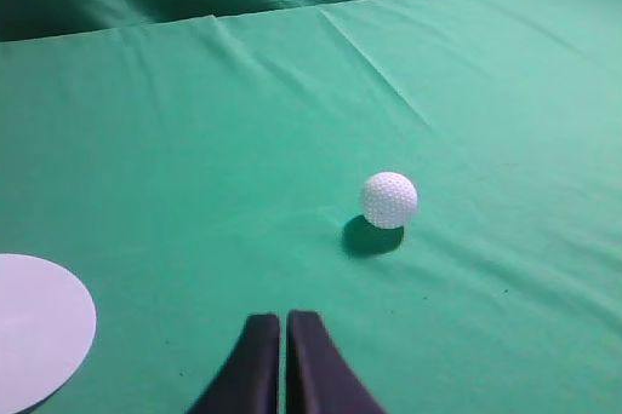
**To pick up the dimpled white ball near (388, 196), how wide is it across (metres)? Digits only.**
0.037

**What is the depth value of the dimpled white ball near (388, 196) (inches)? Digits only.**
15.6

